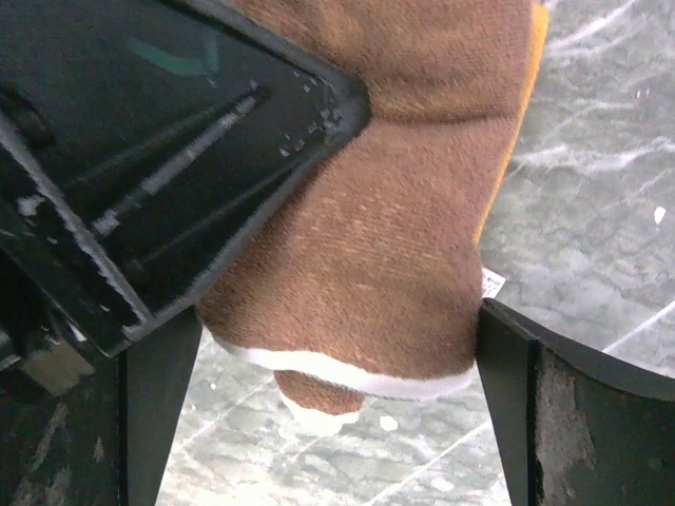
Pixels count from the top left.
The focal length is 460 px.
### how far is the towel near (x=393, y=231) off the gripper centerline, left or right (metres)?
0.016 m right.

